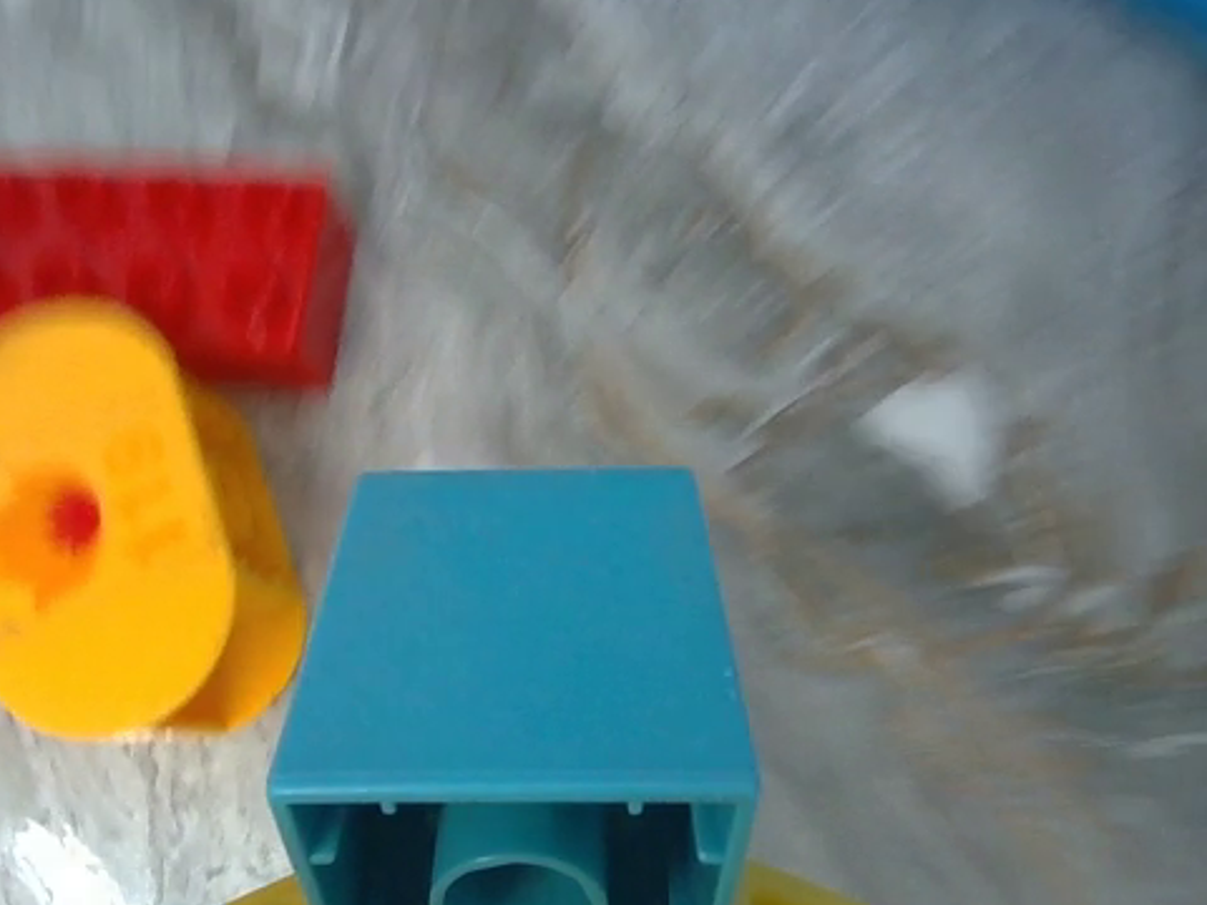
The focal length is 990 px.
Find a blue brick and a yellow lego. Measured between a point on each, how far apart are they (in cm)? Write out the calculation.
Blue brick: pixel (516, 773), depth ≈ 6.2 cm
Yellow lego: pixel (101, 521), depth ≈ 13.5 cm
Gap across the image ≈ 6.0 cm
Depth gap = 13.5 - 6.2 = 7.3 cm
Straight-line distance = √(gap across the image² + depth gap²) = √(6.0² + 7.3²) = 9.4 cm
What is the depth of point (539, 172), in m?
0.174
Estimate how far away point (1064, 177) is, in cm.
16.3
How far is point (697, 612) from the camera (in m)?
0.074
